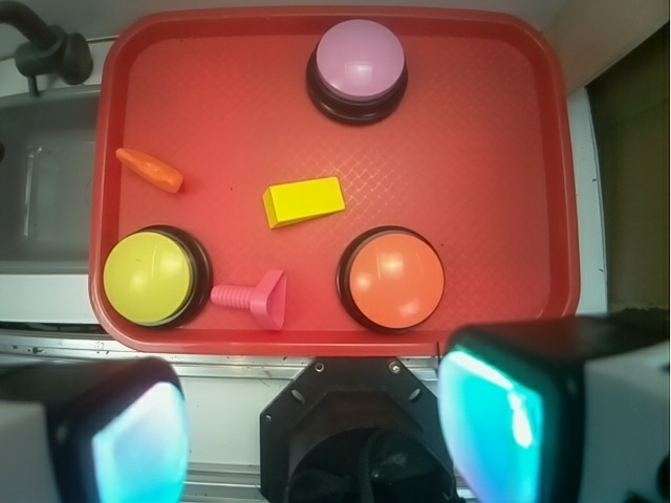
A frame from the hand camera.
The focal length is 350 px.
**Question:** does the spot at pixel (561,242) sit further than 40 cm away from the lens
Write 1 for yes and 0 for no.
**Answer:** 0

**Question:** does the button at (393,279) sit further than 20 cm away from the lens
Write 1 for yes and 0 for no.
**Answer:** 1

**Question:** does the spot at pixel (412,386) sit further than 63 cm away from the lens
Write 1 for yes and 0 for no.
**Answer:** 0

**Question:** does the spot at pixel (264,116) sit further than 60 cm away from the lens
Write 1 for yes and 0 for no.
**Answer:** 0

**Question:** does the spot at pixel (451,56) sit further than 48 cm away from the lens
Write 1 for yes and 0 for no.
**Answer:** 0

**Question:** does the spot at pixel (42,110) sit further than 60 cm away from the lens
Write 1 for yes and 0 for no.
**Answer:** 0

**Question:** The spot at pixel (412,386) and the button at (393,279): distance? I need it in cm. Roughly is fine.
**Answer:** 10

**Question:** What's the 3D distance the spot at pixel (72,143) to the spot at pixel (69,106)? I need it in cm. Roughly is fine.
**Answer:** 4

